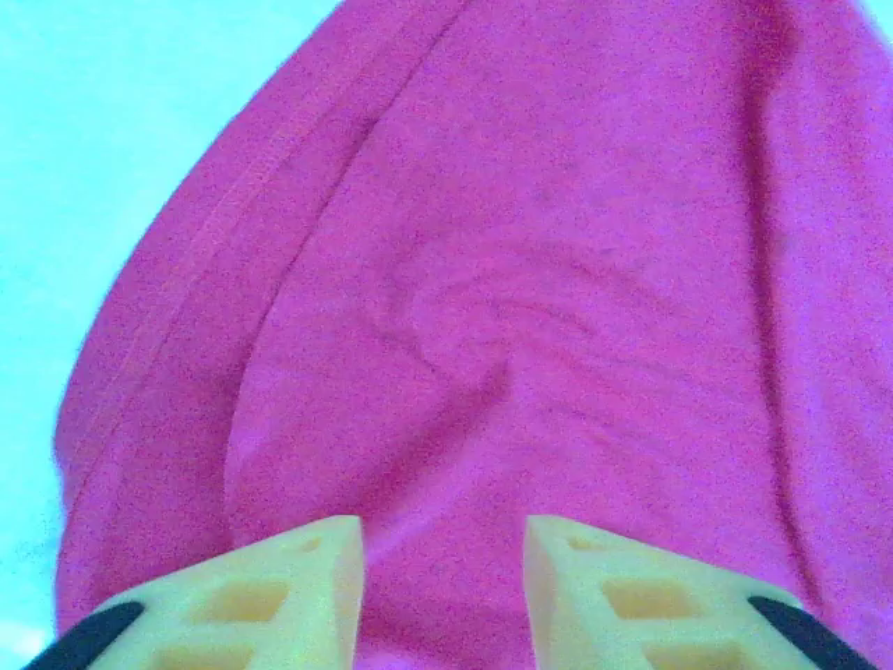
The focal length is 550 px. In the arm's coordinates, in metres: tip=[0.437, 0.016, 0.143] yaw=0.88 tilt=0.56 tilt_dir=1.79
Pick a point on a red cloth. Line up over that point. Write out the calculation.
Red cloth: pixel (558, 281)
Going straight down, the gripper lands at: (323, 424)
Gap right in the image ≈ 0.101 m
Gap up in the image ≈ 0.055 m
Image right, in the arm's axes = (cos(yaw), sin(yaw)) = (cos(0.88), sin(0.88)) = (0.637, 0.771)
Image up, in the arm's axes = (-sin(yaw), cos(yaw)) = (-0.771, 0.637)
Move = gap right * image right + gap up * image up = 0.101 * (0.637, 0.771) + 0.055 * (-0.771, 0.637) = (0.022, 0.113) m
New position = tip + move = (0.437, 0.016) + (0.022, 0.113) = (0.459, 0.129) m
Distance to move = sqrt(0.022^2 + 0.113^2) = 0.115 m
Lined up already (within 0.02 m)? 0.115 >= 0.02, so no
